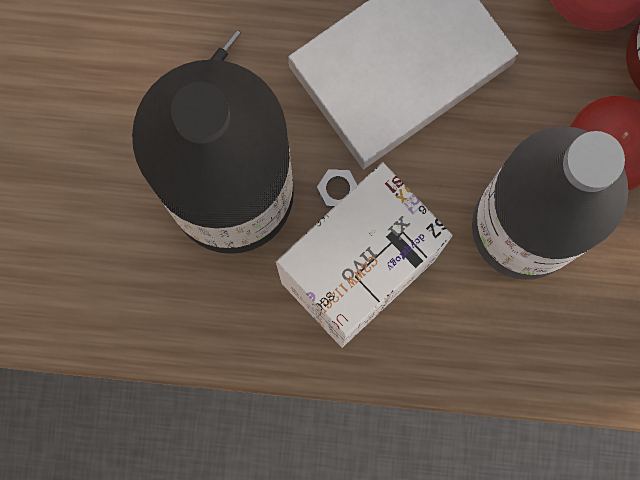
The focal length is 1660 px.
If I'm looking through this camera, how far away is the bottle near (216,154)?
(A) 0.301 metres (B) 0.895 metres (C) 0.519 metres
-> (B)
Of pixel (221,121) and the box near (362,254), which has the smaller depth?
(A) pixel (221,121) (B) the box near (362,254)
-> (A)
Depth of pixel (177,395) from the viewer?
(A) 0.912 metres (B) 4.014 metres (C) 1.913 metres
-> (C)
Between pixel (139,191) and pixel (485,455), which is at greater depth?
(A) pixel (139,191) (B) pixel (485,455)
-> (B)
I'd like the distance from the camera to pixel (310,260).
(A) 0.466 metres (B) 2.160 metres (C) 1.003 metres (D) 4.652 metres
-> (C)
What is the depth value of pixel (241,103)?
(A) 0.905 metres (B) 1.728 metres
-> (A)
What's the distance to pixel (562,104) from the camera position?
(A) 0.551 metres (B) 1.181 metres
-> (B)
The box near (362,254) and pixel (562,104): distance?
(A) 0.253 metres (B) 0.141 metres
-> (A)
